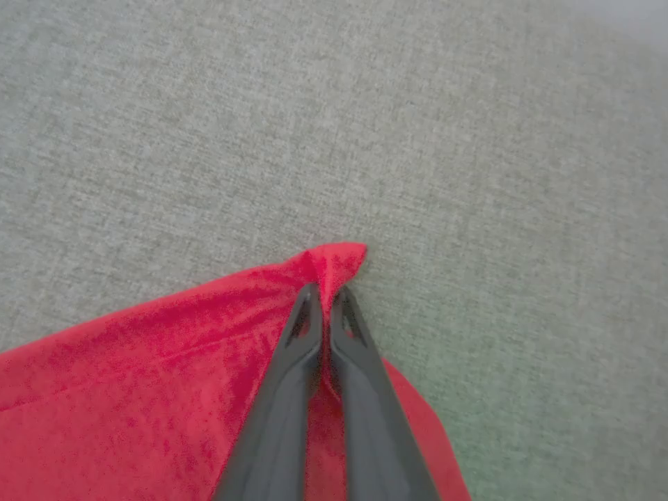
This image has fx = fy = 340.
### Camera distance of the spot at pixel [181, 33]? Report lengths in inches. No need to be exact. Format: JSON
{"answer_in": 4}

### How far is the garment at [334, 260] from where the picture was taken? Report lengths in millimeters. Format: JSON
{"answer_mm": 100}

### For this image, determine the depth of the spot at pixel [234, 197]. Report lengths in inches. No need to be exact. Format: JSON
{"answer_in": 4}

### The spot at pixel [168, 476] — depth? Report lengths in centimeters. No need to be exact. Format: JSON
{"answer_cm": 8}

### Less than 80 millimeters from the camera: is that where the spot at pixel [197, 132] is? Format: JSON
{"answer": false}

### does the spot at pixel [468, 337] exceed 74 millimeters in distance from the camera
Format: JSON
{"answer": true}

